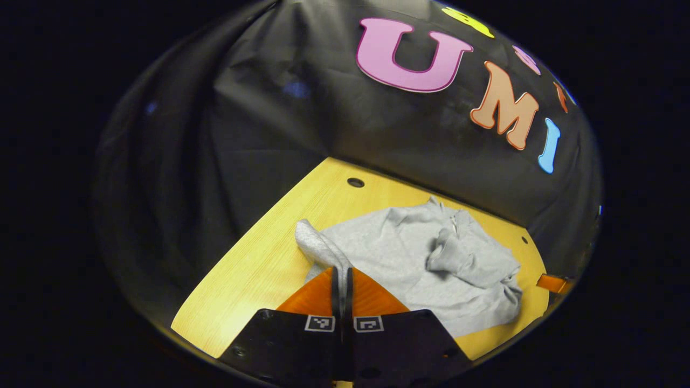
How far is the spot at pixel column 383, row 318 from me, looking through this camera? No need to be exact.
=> 6 centimeters
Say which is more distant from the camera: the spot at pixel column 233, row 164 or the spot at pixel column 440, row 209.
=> the spot at pixel column 233, row 164
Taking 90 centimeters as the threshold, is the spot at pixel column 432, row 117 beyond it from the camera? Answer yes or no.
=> no
